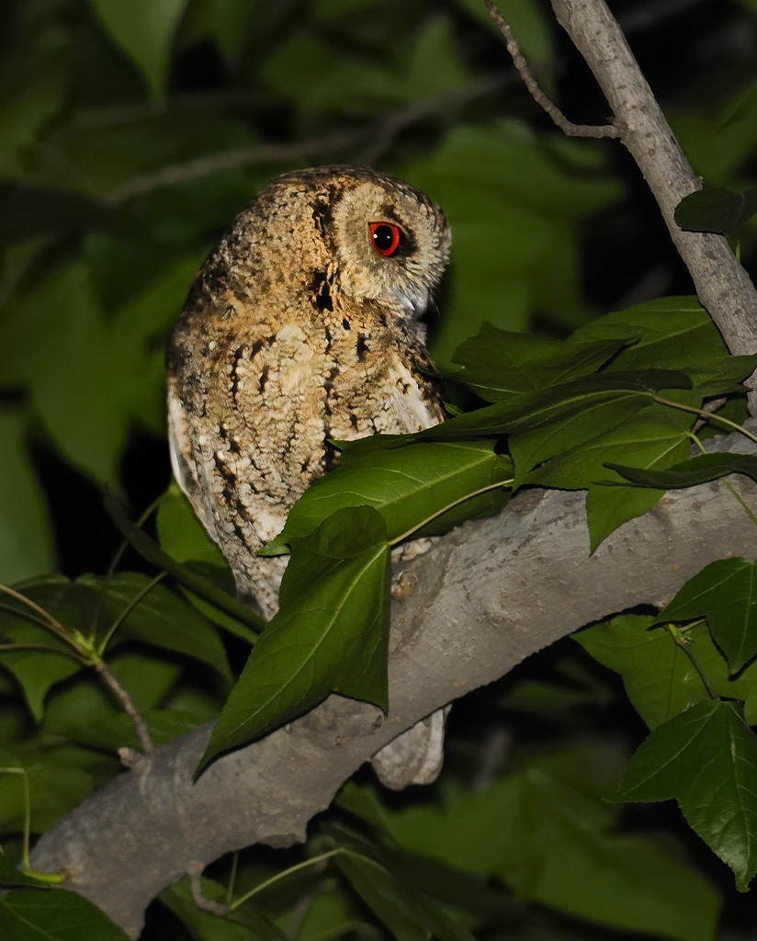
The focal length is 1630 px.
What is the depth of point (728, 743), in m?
0.457
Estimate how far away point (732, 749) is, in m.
0.456
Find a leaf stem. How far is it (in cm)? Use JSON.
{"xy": [448, 507], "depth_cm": 47.8}
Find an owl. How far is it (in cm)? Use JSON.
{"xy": [304, 364], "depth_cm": 57.6}
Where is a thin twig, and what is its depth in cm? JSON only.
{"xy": [127, 706], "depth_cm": 56.9}
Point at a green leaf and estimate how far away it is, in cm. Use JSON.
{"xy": [563, 406], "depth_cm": 43.9}
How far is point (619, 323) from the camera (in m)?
0.493
